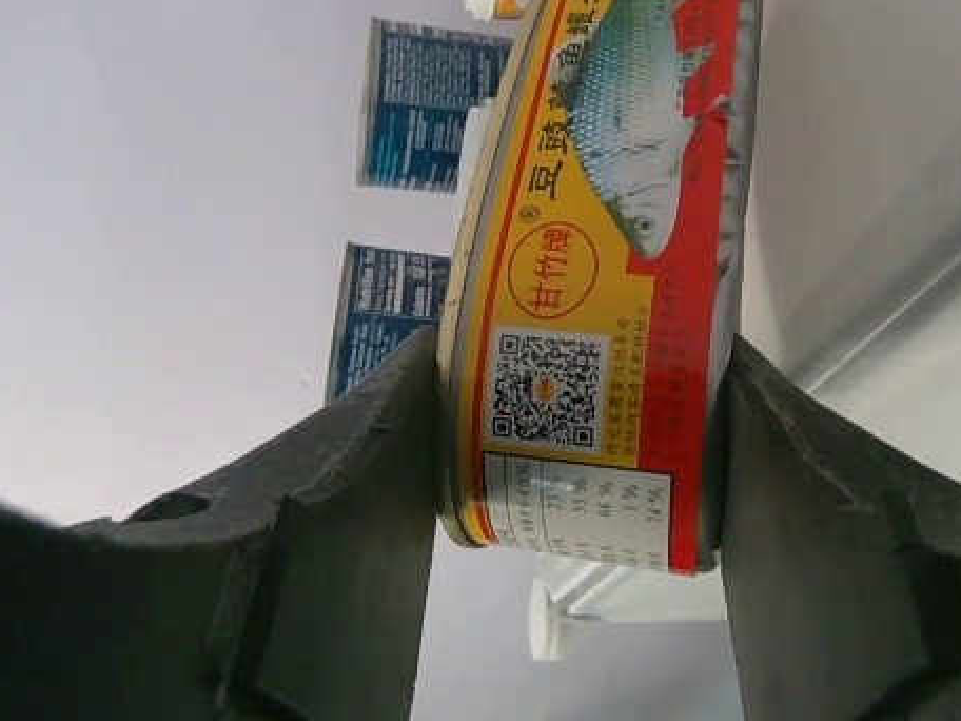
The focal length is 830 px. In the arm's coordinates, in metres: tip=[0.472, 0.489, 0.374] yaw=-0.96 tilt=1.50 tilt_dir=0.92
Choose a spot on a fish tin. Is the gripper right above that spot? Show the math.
Fish tin: at (605, 228)
Where the gripper would land: (821, 355)
Error right in the image ≈ 0.024 m (measured in the arm's xy plane; from this camera angle, the point appears left of the landing spot)
Error up in the image ≈ 0.012 m
Image right, in the arm's axes = (cos(yaw), sin(yaw)) = (cos(-0.96), sin(-0.96)) = (0.574, -0.819)
Image up, in the arm's axes = (-sin(yaw), cos(yaw)) = (0.819, 0.574)
Move = error right · image right + error up · image up = 0.024 · (0.574, -0.819) + 0.012 · (0.819, 0.574) = (0.024, -0.013) m
Goal = tip + move = (0.472, 0.489) + (0.024, -0.013) = (0.496, 0.476) m
Length of the move = √(0.024² + (-0.013)²) = 0.027 m
Lined up (within 0.02 m)? 0.027 ≥ 0.02, so no
